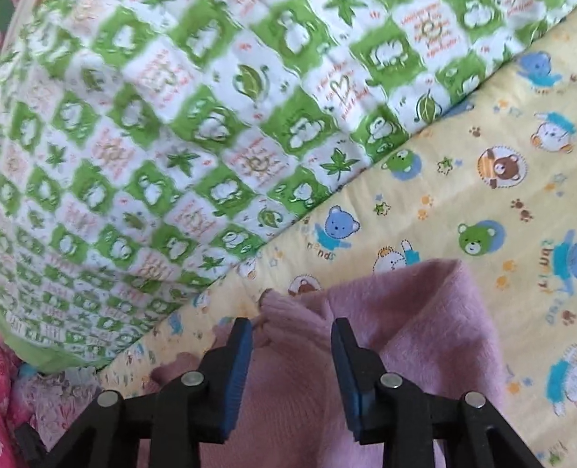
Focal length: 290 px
(1) Identify the one closer to the camera: the quilt at pixel (x=152, y=130) or the sweater at pixel (x=410, y=341).
Solution: The sweater.
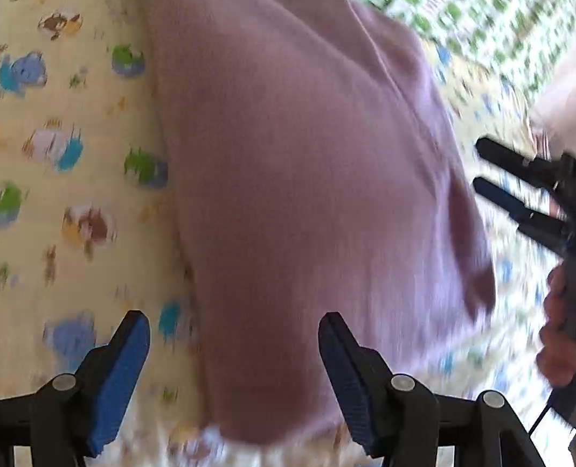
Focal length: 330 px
(2) Identify the one closer to the camera: the surface at (x=339, y=377) or the surface at (x=110, y=73).
Solution: The surface at (x=339, y=377).
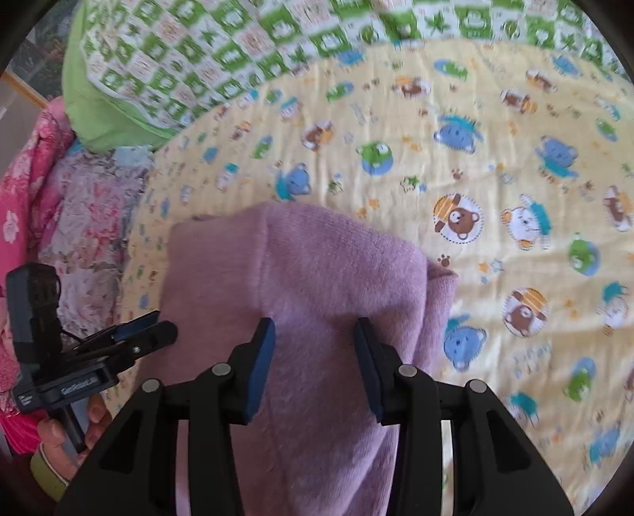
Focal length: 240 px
(3) Identify the one closer to the camera: the surface at (x=222, y=304) or the surface at (x=386, y=264).
Solution: The surface at (x=386, y=264).
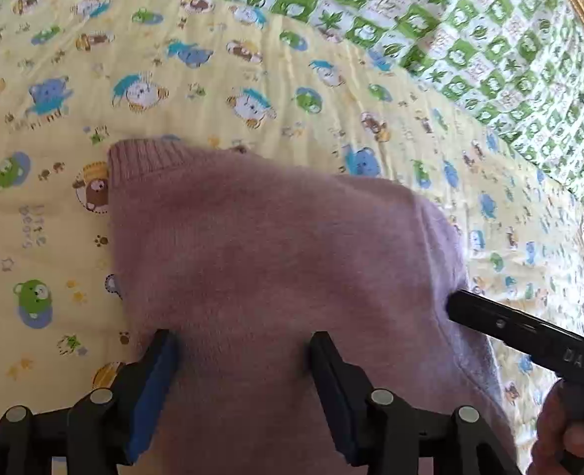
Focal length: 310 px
(4) Identify the one closer to the camera: the surface at (x=372, y=123) or the surface at (x=12, y=191).
Solution: The surface at (x=12, y=191).
